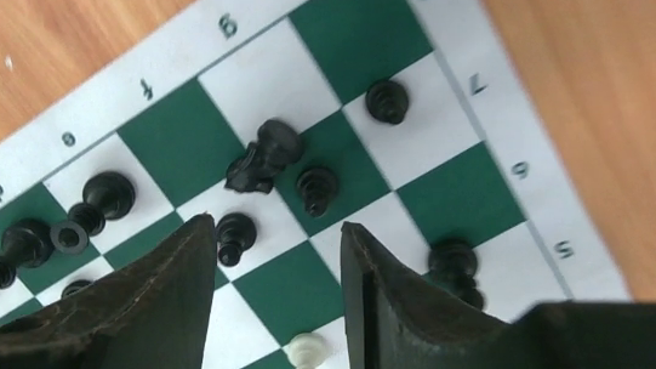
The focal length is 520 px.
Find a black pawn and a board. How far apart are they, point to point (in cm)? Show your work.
Black pawn: pixel (235, 228), depth ≈ 19.4 cm
Board: pixel (278, 50), depth ≈ 17.8 cm
Gap in the image plane ≈ 6.5 cm
Depth gap = 19.4 - 17.8 = 1.6 cm
Distance = sqrt(gap in the image plane^2 + depth gap^2) = sqrt(6.5^2 + 1.6^2) = 6.7 cm
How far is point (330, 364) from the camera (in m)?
0.22
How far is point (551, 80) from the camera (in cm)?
17.9
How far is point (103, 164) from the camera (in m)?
0.19
